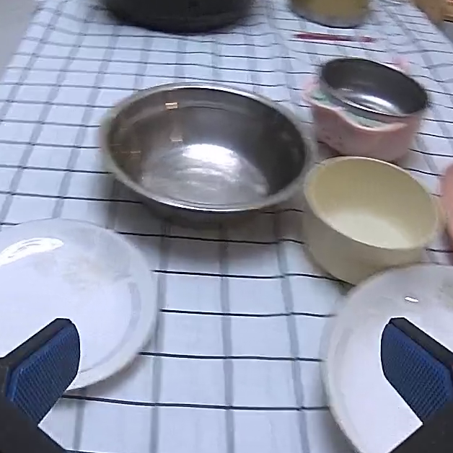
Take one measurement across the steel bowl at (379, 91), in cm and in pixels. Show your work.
Physical size ≈ 11.8 cm
Edge pixels: (320, 72), (426, 107)
Apparent size = √((426 − 320)² + (107 − 72)²) = 112 px
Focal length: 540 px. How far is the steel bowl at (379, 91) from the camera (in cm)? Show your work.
Distance = focal length × physical size / apparent size = 540 × 11.8 / 112 = 56.9 cm
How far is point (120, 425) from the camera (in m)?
0.306
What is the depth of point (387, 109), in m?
0.570
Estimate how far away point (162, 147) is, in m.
0.506
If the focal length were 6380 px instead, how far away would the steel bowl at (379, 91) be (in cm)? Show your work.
Distance = focal length × physical size / apparent size = 6380 × 11.8 / 112 = 672.2 cm
